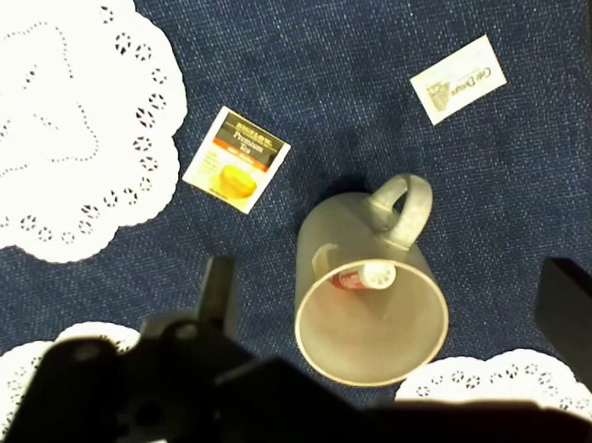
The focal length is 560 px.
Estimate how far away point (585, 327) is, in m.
0.134
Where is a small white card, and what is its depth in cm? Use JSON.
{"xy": [459, 80], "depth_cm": 38.8}
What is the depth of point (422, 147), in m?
0.410
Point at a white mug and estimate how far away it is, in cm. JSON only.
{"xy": [333, 232], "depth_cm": 36.0}
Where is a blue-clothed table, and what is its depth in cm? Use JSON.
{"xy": [512, 183], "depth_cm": 42.3}
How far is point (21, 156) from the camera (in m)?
0.413
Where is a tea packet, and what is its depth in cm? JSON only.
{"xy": [236, 161], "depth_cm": 41.1}
